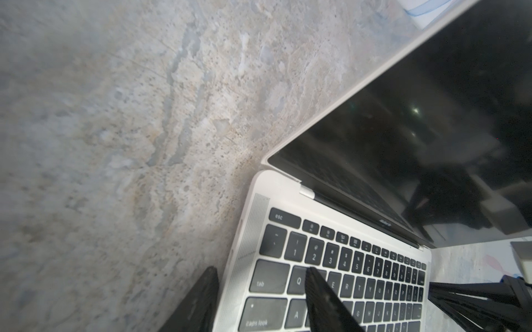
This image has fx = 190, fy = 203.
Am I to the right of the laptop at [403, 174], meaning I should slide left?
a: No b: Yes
a
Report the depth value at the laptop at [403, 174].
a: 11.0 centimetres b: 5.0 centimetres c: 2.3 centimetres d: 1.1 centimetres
a
